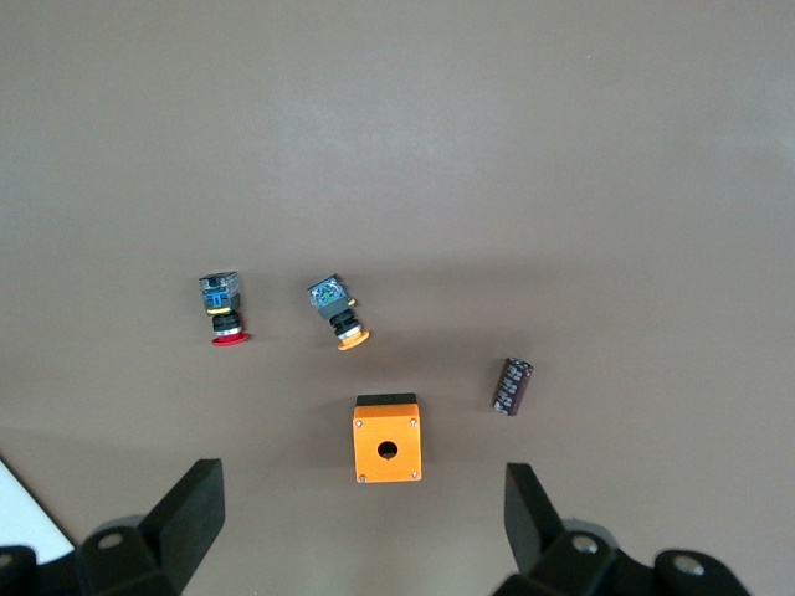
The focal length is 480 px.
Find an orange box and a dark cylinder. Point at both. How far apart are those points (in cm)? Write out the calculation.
Orange box: at (388, 450), depth ≈ 54.6 cm
Dark cylinder: at (514, 379), depth ≈ 55.0 cm
Difference in the image plane ≈ 16.6 cm
Depth difference = 55.0 - 54.6 = 0.4 cm
Straight-line distance = sqrt(difference in the image plane^2 + depth difference^2) = sqrt(16.6^2 + 0.4^2) = 16.6 cm
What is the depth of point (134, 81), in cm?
49.1
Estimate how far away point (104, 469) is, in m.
0.587
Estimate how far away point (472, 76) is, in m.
0.499
